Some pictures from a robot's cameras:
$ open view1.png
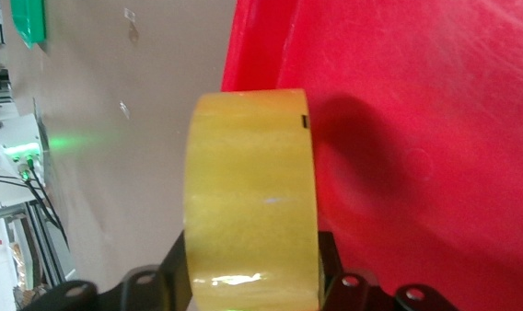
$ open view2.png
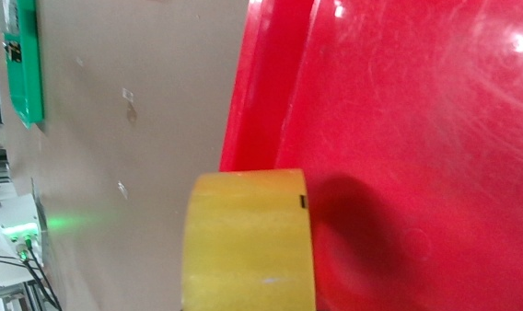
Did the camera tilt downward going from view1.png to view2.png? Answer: no
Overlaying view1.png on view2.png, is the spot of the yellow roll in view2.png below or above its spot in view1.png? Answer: below
